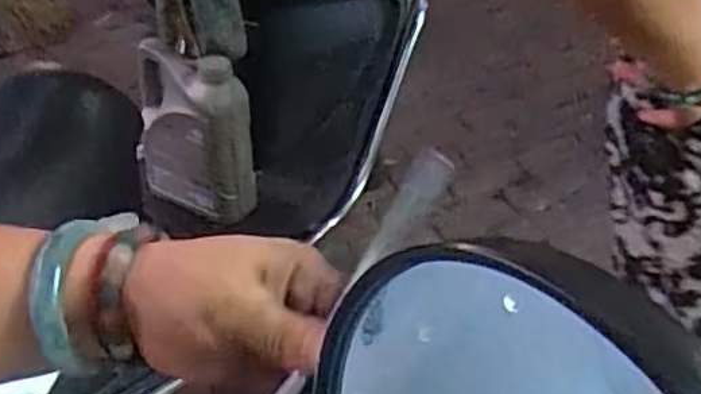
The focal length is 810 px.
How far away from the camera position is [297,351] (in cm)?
31.2

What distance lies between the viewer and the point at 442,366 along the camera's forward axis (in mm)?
273

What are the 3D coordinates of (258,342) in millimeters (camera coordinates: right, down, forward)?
(-37, 57, 315)

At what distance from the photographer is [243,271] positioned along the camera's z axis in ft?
1.08

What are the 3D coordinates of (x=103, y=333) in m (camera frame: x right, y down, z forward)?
(-0.110, 0.061, 0.354)

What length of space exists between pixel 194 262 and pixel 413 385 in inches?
4.41

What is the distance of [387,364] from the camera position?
294mm

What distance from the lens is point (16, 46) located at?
2.54 m

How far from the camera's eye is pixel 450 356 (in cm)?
27.2

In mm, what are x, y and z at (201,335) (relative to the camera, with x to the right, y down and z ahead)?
(-61, 57, 327)

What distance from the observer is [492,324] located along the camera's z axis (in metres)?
0.27

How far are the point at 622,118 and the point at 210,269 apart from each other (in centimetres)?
55.1

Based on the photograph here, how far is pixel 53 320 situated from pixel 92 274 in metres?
0.03

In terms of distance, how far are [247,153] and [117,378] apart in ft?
1.79

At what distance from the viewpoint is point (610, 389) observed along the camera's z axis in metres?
0.24

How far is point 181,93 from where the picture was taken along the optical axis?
4.402 feet
